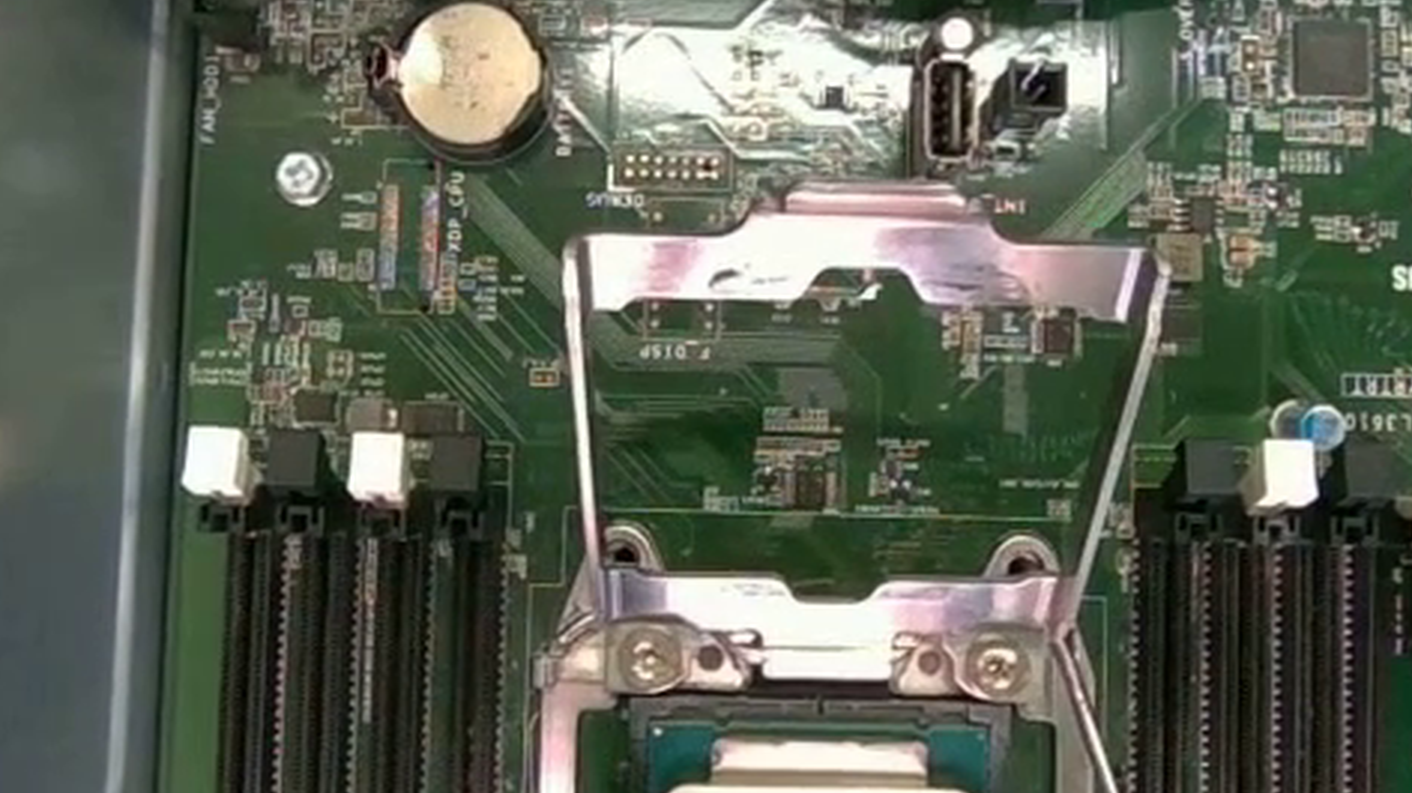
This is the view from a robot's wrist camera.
Operator: To grasp the chip at 1326,43, what opening width is needed?
Robot: 1.1 centimeters
Operator: The chip at 1326,43 and the green board at 848,438: distance?
Robot: 8.9 centimeters
